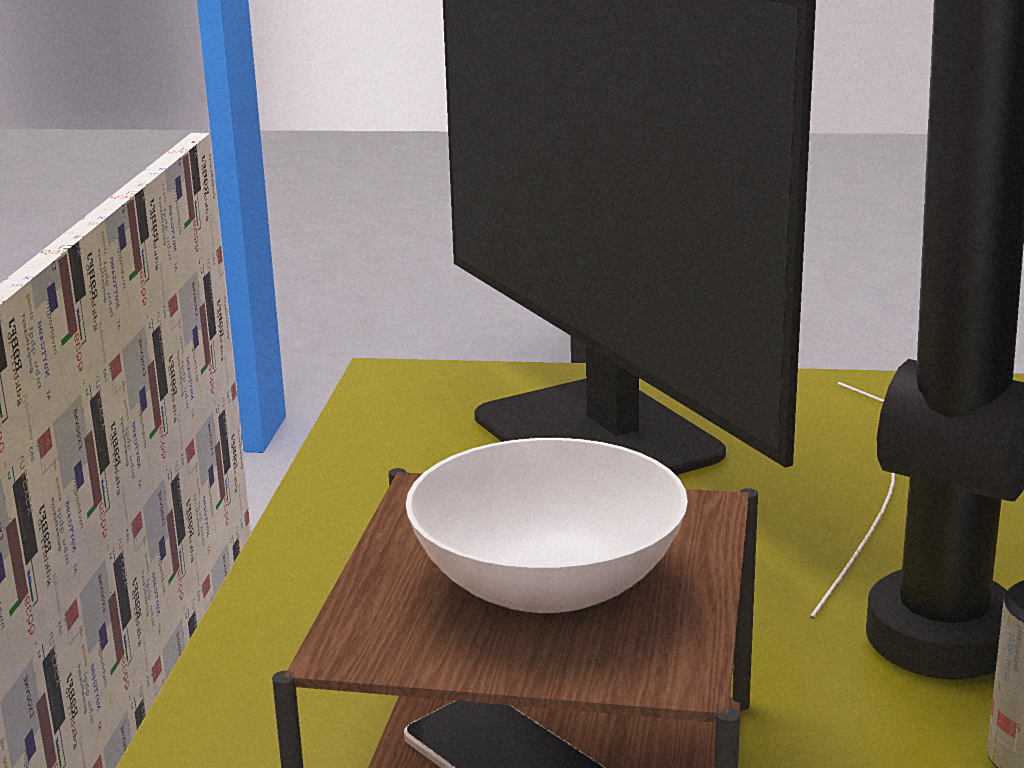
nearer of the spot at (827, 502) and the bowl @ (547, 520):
bowl @ (547, 520)
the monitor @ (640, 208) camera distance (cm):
133
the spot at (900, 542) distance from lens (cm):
129
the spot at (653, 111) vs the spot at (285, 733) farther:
spot at (653, 111)
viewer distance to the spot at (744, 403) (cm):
125
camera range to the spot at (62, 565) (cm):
129
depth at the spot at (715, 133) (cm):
121
